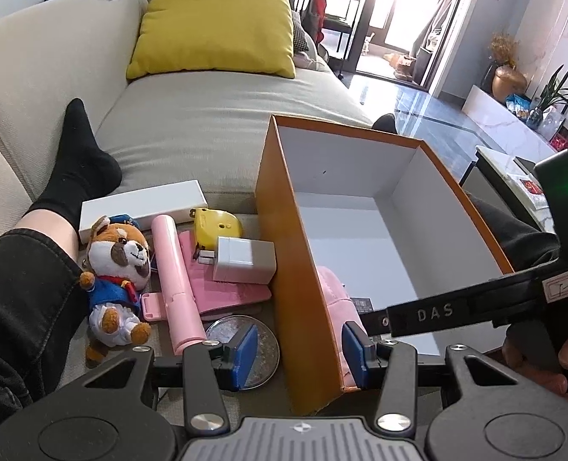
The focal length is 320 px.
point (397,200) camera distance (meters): 0.447
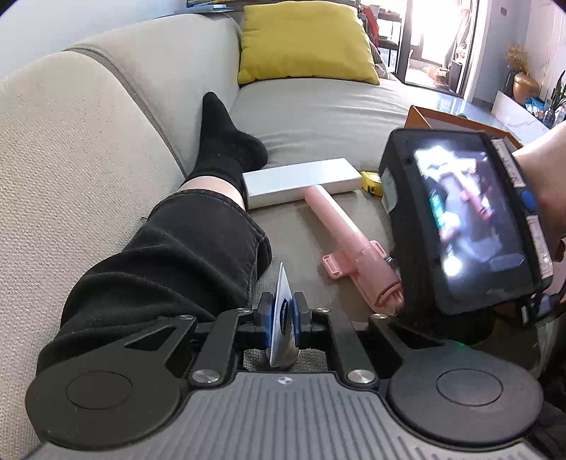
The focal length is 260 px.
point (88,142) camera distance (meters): 0.192
